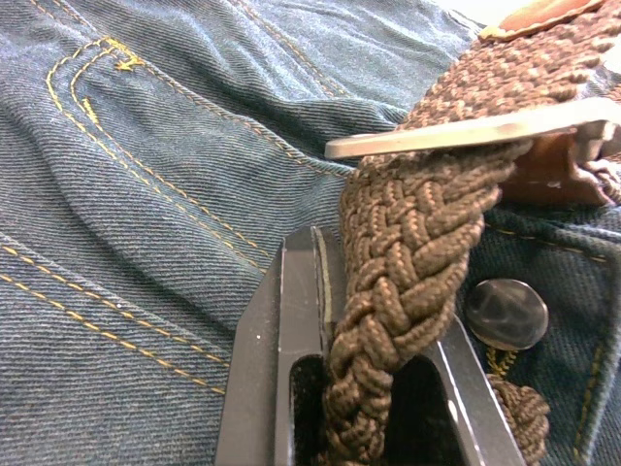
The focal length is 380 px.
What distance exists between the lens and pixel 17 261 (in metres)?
0.085

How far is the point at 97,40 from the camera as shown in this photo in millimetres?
133

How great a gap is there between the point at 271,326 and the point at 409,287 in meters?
0.023

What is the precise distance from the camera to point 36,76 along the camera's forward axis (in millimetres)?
114

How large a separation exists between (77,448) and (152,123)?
0.285 ft

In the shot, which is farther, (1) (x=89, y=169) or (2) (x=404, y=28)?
(2) (x=404, y=28)

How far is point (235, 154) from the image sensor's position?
116 mm

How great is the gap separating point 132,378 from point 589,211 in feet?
0.337

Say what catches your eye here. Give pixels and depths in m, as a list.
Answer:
- braided belt (417,262): 0.055 m

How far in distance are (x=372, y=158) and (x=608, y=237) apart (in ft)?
0.170

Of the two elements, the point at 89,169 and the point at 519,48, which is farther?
the point at 89,169

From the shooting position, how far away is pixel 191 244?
0.311 feet

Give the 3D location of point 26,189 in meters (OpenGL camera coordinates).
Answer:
(-0.073, 0.010, -0.096)

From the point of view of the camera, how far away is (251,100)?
131 millimetres

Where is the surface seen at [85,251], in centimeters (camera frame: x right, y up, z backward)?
(-5.4, -0.5, -9.0)

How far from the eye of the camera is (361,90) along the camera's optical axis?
169 mm

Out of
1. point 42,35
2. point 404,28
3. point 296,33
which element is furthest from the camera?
point 404,28

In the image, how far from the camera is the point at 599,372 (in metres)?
0.078
